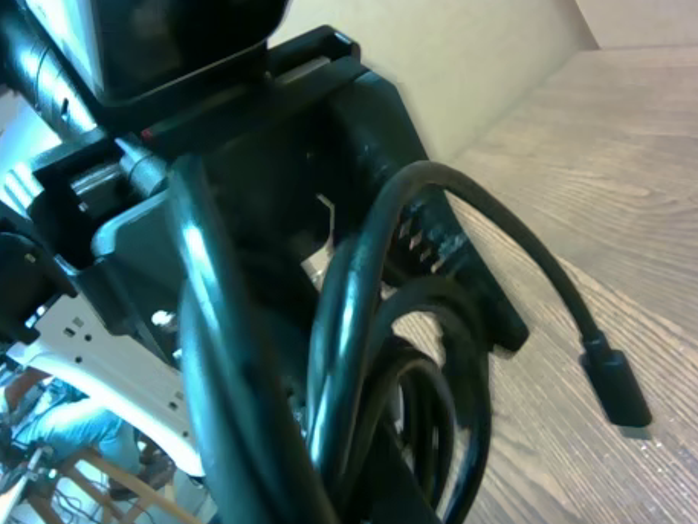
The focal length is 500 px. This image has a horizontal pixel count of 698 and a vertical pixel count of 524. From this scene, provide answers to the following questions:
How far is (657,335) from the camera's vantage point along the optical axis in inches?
17.12

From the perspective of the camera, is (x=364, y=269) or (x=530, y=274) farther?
(x=530, y=274)

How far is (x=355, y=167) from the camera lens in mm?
135

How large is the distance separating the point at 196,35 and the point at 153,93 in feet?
0.062

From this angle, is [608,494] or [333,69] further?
[608,494]

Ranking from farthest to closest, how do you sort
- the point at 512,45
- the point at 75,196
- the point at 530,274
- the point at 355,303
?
the point at 512,45 > the point at 530,274 > the point at 75,196 > the point at 355,303

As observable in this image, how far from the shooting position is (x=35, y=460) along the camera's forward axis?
1.243 metres

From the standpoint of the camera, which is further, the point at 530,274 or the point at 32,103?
the point at 530,274

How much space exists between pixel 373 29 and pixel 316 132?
842 mm

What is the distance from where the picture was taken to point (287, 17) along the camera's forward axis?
2.800ft

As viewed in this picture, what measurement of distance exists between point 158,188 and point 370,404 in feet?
0.205

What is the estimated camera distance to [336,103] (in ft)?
0.428

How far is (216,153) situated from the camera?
0.112 meters

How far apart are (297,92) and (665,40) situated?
86.2 centimetres

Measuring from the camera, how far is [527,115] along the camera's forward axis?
0.913m

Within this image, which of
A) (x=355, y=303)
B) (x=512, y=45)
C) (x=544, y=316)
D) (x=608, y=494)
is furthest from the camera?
(x=512, y=45)

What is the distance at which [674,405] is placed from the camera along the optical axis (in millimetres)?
385

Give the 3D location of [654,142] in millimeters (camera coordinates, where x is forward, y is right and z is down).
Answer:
(619, 382, -149)

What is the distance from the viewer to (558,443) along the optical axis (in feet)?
1.397

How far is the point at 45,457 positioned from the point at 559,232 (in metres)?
1.338

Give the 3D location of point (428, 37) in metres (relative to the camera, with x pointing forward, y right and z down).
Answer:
(0.901, 0.145, -0.410)

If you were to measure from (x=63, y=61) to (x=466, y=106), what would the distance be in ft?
2.996

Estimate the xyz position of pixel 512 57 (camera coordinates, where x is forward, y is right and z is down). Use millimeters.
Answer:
(937, 310, -389)
